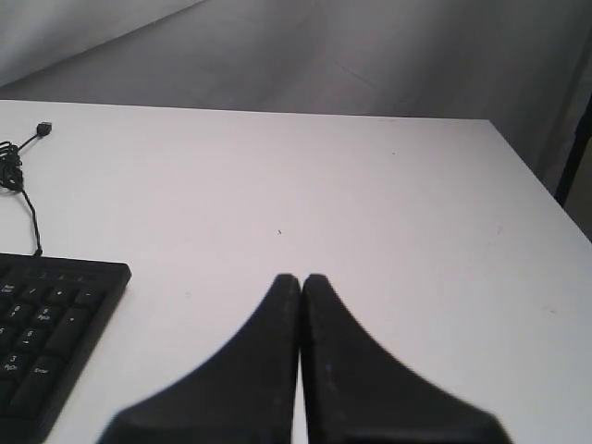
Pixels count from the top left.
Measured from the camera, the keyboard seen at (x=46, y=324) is 30.2 cm away.
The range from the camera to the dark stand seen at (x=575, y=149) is 86.6 cm.
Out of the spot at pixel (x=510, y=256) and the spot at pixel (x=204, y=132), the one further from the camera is the spot at pixel (x=204, y=132).
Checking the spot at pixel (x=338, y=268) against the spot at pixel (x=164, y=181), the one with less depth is the spot at pixel (x=338, y=268).
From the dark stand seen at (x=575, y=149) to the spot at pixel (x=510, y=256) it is 58.6 cm.
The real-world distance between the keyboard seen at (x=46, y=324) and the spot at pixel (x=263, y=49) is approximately 64.2 cm.
